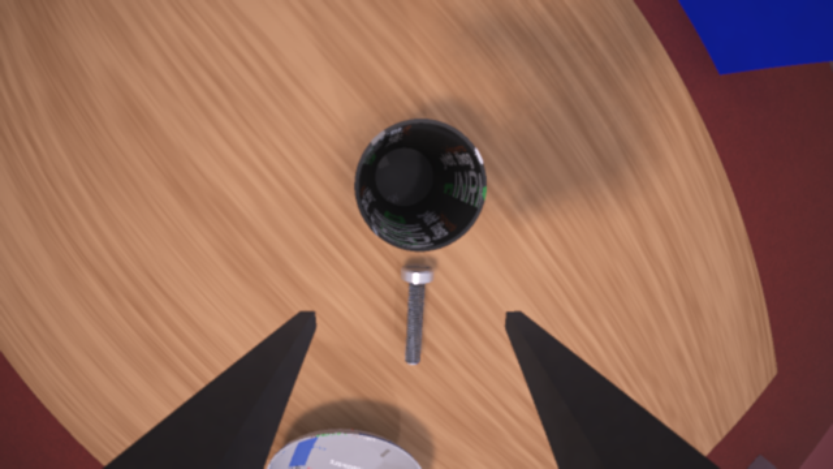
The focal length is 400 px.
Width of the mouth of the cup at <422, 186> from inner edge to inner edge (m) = 0.049
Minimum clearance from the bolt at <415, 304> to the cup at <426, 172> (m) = 0.029
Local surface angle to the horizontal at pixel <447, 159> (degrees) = 82
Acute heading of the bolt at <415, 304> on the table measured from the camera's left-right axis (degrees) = 87
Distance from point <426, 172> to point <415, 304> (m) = 0.075
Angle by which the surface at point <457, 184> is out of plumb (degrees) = 7
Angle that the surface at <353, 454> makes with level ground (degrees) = 0
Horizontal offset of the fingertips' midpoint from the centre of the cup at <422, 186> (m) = 0.046
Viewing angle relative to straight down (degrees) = 13
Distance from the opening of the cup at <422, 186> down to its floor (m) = 0.070
